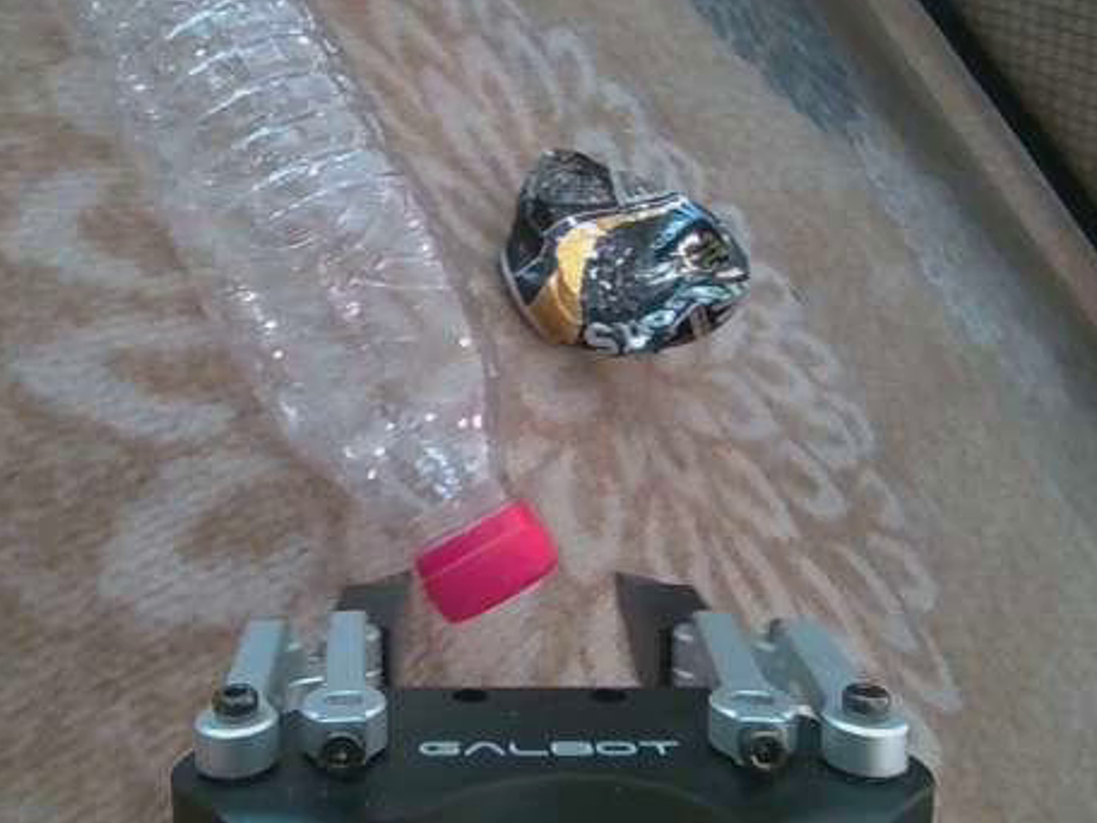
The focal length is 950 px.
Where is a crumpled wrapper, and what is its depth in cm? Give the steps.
Position in the image: (626, 256)
Endpoints: (511, 225), (727, 312)
Apparent span = √((727 - 511)² + (312 - 225)²) = 233 px
Physical span ≈ 8.6 cm
Depth = focal length × physical span / apparent span = 950 × 8.6 / 233 = 35.1 cm
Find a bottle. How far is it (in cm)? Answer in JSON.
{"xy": [253, 169], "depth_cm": 21.4}
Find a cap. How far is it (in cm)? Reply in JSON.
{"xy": [487, 559], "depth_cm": 20.2}
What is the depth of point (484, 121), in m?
0.398
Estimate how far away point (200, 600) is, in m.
0.204
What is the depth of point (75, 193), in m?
0.235
